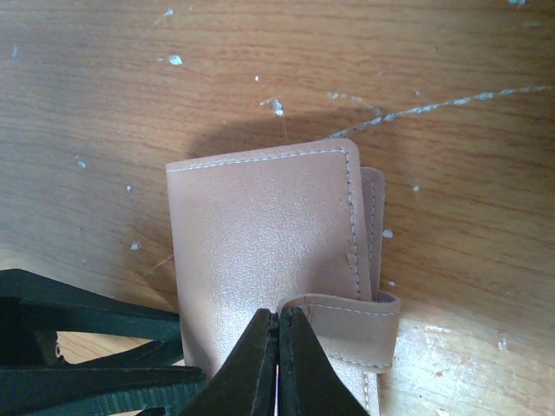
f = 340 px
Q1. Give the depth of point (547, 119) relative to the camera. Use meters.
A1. 0.090 m

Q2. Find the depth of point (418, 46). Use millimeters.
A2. 100 mm

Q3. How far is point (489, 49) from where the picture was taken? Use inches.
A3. 3.7 in

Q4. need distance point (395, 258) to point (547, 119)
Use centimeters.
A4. 5.7 cm

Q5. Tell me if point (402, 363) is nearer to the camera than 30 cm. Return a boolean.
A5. true

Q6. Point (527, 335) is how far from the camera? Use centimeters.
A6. 9.9 cm

